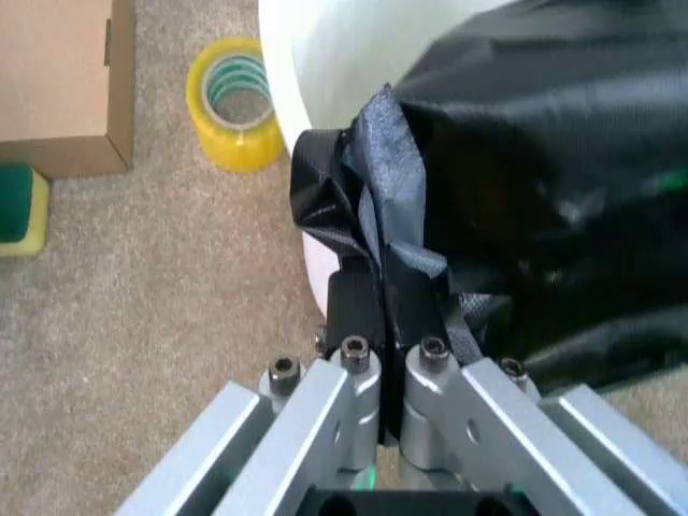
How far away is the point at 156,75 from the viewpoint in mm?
447

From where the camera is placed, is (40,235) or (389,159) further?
(40,235)

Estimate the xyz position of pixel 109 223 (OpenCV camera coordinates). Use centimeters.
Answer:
(-26.2, -3.2, 38.8)

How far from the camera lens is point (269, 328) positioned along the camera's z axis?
0.39 m

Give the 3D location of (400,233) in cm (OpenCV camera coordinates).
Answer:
(2.1, -0.7, 12.8)

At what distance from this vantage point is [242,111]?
45.0 cm

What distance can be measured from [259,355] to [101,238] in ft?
0.66

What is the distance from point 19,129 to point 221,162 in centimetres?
19.0

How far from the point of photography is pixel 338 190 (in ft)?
0.43

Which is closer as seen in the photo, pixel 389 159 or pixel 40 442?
pixel 389 159

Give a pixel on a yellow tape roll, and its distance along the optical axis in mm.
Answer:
(234, 104), 449 mm

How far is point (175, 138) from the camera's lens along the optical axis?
42.9 centimetres

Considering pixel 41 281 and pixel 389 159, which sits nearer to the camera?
pixel 389 159

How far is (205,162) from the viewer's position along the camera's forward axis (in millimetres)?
426

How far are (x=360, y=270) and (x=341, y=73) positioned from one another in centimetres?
19.0

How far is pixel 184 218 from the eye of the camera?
15.90 inches

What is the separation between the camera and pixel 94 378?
345 mm

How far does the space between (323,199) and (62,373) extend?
35.4cm
